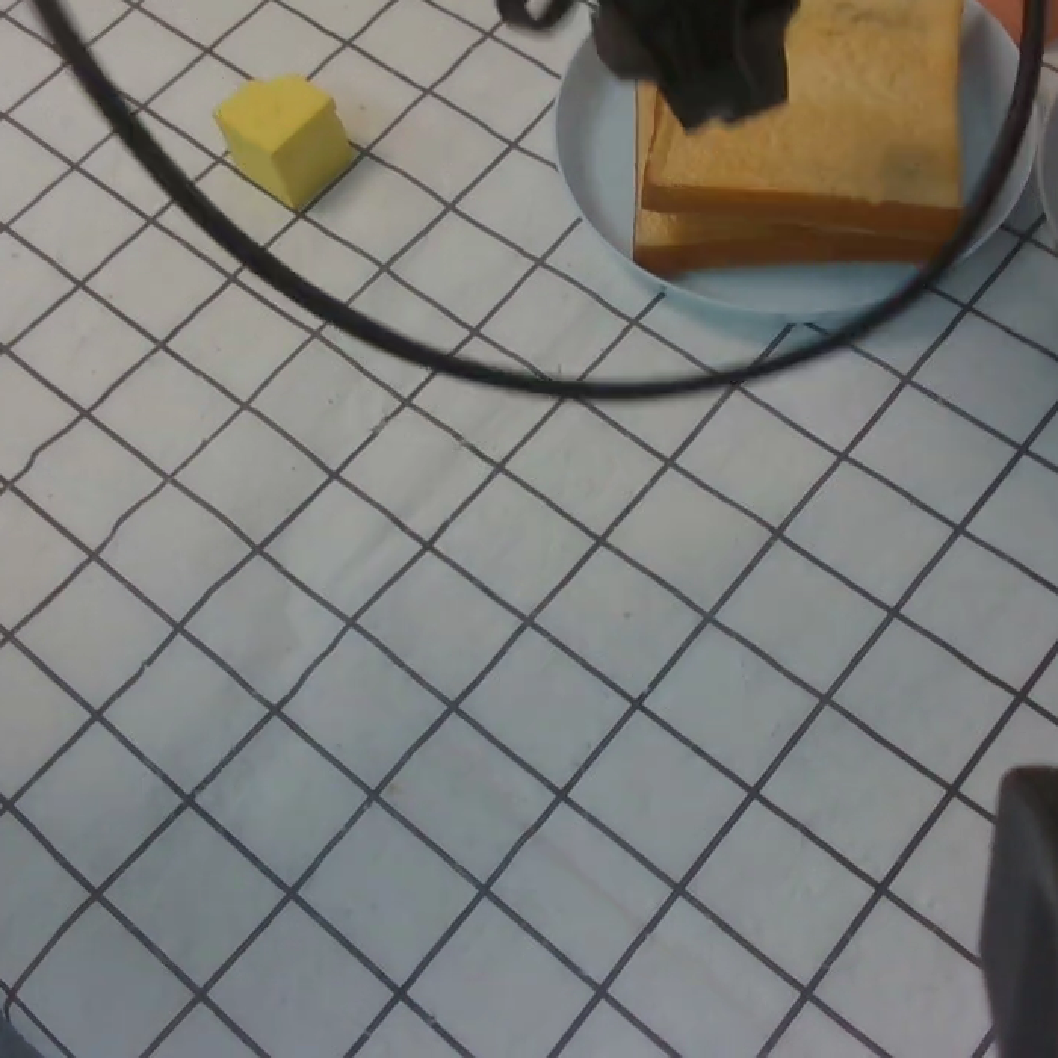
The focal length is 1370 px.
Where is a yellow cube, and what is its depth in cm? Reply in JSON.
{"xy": [280, 123], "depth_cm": 55.8}
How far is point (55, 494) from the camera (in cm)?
53.6
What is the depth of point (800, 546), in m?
0.489
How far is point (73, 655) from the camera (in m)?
0.503
